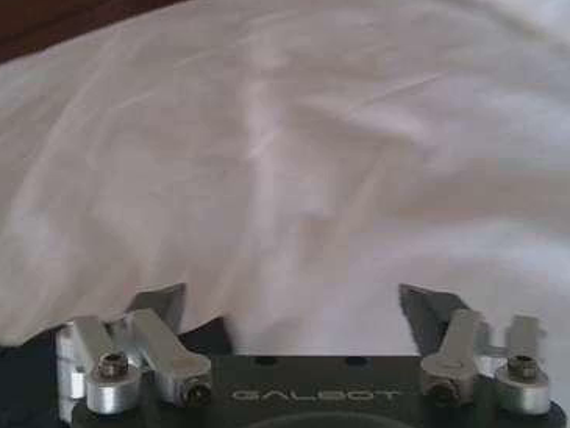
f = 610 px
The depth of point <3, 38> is 260.7cm.
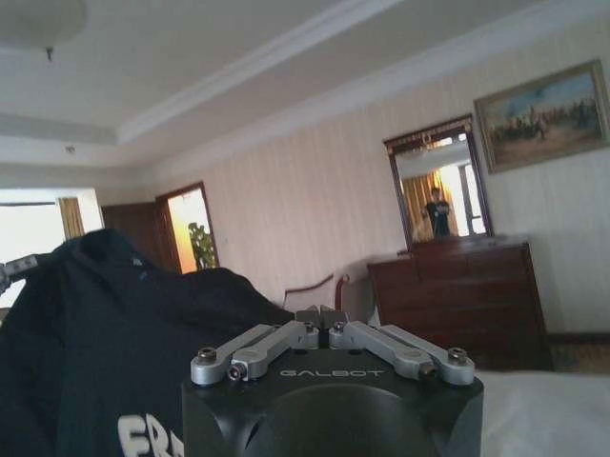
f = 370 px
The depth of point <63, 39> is 150.2cm.
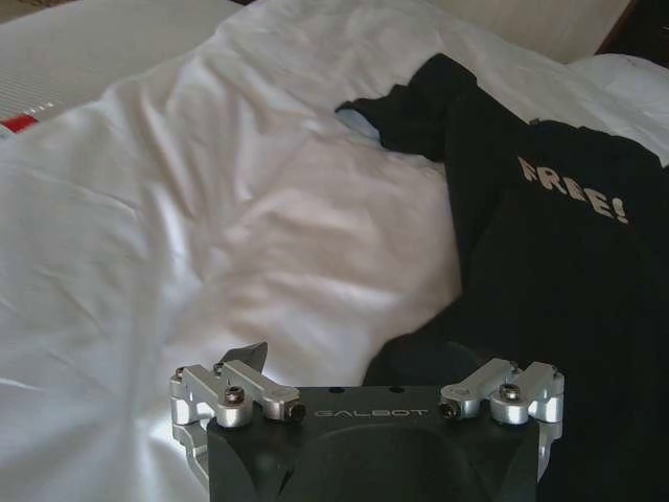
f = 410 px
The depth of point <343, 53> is 66.2cm.
